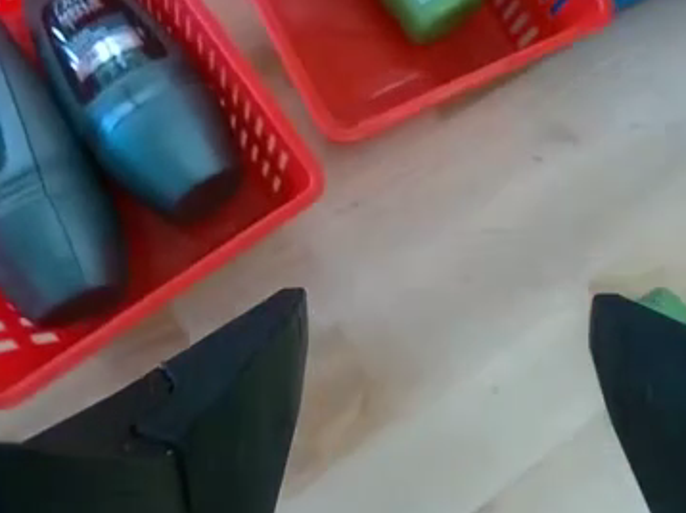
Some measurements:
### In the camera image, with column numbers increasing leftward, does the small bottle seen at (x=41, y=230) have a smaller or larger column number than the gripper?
larger

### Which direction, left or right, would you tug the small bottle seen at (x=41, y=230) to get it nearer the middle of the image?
right

